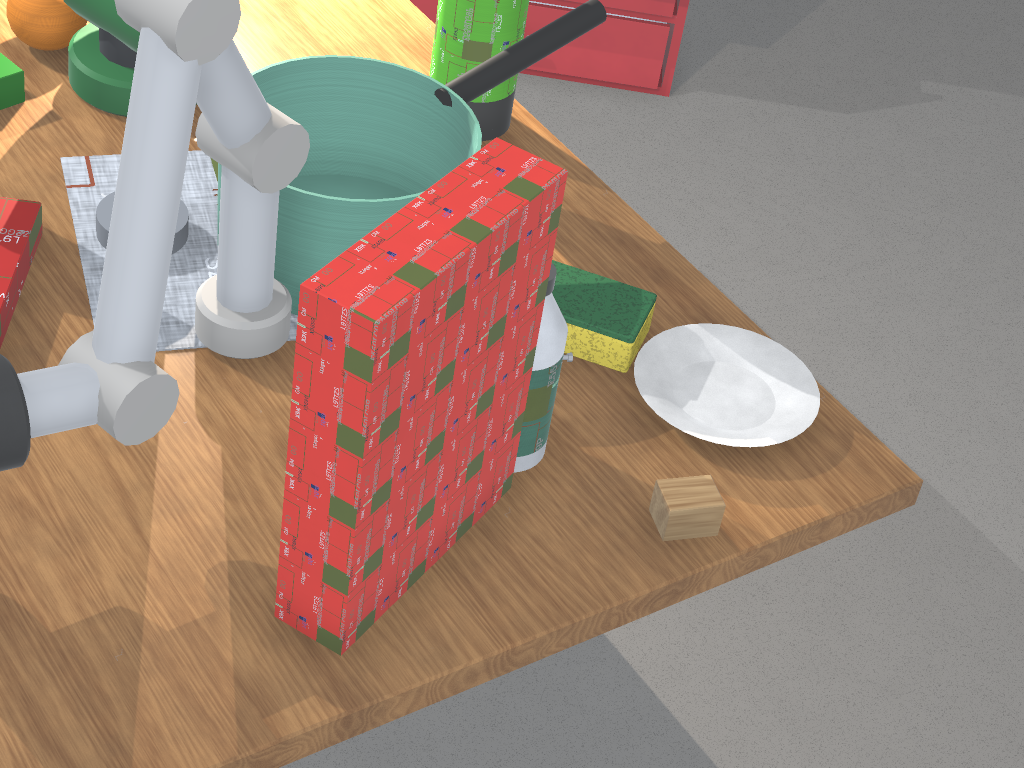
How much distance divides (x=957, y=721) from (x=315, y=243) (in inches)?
55.01

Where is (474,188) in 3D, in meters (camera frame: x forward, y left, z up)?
(1.173, 0.022, 0.117)

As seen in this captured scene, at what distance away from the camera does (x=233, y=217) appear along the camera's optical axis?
137.5cm

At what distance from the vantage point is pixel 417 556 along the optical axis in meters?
1.27

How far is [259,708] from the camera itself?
1.20 metres

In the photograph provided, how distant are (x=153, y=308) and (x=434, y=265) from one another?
226mm

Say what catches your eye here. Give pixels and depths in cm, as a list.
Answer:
- box (412, 388): 114.4 cm
- block (686, 507): 134.0 cm

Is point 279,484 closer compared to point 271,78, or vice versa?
point 279,484

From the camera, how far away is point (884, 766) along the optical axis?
244.0 cm

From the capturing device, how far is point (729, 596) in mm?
2630

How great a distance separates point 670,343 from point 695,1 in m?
2.49

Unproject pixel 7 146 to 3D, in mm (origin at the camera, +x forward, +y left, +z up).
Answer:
(1608, 414, 195)

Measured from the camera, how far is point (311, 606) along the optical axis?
4.026 feet

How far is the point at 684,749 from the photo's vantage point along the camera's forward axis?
241.8 cm

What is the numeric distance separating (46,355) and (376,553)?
1.149ft

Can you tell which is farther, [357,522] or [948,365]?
[948,365]

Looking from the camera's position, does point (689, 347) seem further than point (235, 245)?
Yes

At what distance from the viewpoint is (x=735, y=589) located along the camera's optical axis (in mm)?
2642
